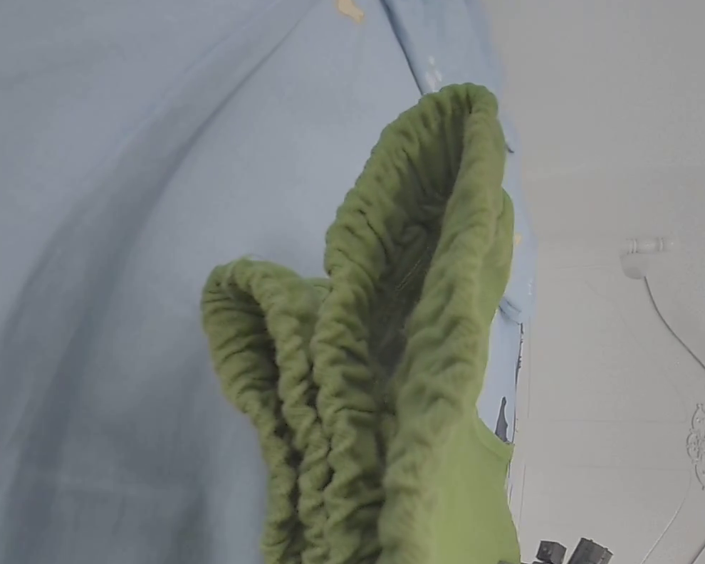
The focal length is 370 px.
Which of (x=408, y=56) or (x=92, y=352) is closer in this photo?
(x=92, y=352)

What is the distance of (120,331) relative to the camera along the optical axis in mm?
92

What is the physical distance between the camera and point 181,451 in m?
0.101

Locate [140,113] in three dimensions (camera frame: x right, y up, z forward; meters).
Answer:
(-0.066, 0.056, 0.106)

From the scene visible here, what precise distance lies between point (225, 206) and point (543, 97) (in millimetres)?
1630

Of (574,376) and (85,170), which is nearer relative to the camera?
(85,170)

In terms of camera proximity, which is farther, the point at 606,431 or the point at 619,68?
the point at 619,68

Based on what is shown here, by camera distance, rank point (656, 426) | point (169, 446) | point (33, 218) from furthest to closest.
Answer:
point (656, 426) > point (169, 446) > point (33, 218)

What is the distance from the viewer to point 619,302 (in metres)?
1.051

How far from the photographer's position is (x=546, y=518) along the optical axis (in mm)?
773

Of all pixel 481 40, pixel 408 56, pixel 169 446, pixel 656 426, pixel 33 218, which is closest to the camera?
pixel 33 218

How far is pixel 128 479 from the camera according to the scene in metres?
0.083

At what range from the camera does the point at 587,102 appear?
51.51 inches

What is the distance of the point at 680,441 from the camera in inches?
28.55

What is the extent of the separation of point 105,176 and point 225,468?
0.334 feet

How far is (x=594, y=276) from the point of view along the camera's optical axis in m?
1.150

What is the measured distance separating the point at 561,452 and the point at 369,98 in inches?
39.77

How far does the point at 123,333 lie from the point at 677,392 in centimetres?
124.4

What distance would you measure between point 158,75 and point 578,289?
1328 mm

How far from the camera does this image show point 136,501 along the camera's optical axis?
0.272 feet

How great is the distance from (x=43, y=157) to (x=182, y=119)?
5.3 centimetres

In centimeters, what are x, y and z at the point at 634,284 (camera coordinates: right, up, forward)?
(93.2, 3.1, 106.4)

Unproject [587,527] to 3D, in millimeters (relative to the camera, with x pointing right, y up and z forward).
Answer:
(618, -596, 712)
